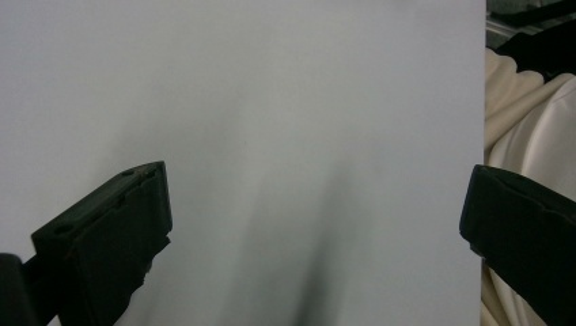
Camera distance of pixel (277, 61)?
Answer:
189mm.
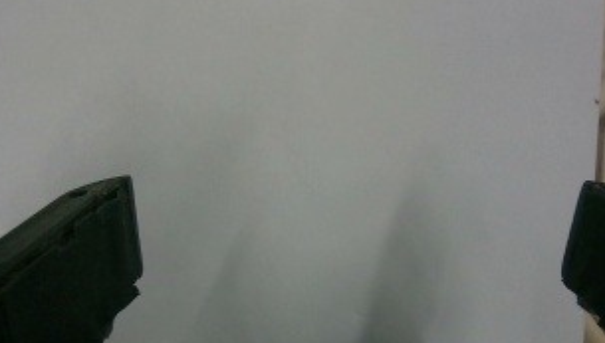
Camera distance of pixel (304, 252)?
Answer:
136mm.
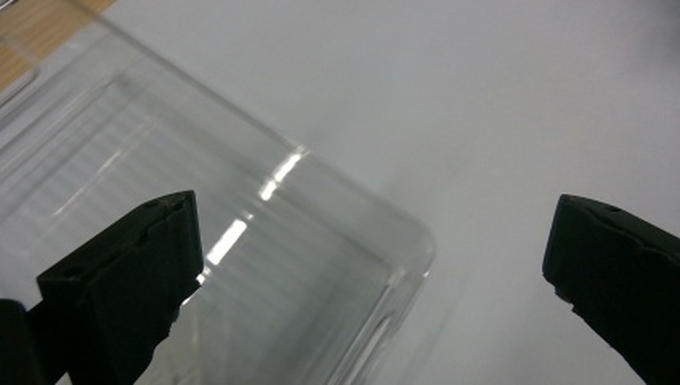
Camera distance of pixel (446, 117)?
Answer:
252mm.
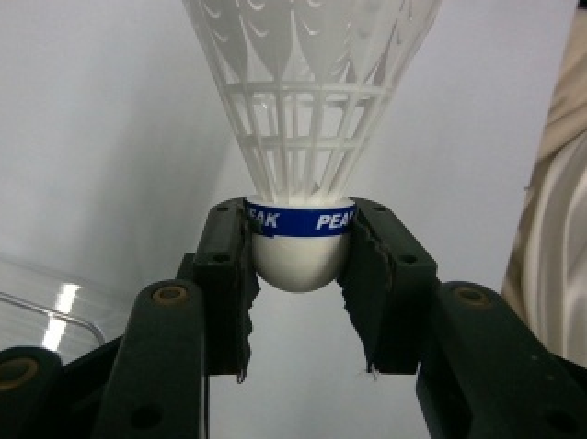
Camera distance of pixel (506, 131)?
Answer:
256mm.
